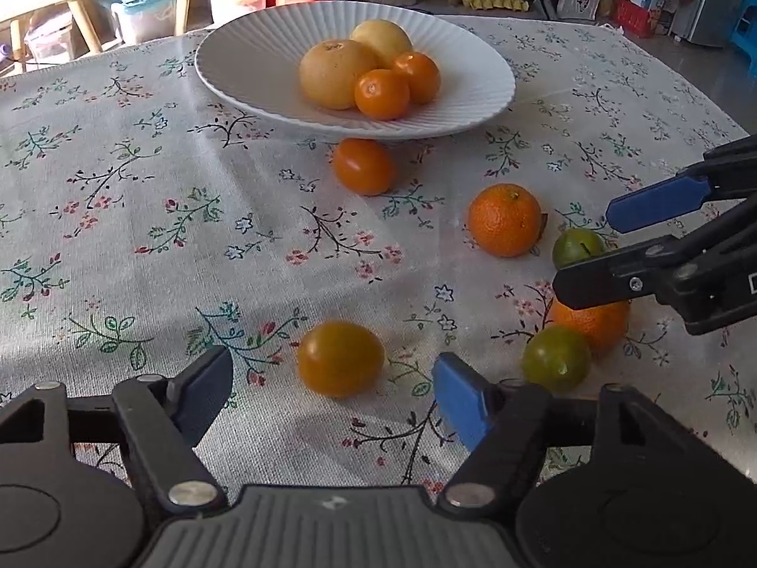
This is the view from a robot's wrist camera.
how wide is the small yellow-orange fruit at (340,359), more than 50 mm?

No.

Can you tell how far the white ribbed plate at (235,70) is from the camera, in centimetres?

Its depth is about 28.9 cm.

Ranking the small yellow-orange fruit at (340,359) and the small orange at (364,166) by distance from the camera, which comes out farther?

The small orange, by depth.

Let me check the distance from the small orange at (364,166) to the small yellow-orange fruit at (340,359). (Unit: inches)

Approximately 4.6 in.

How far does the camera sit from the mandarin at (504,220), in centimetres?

I'd say 21.5 cm.

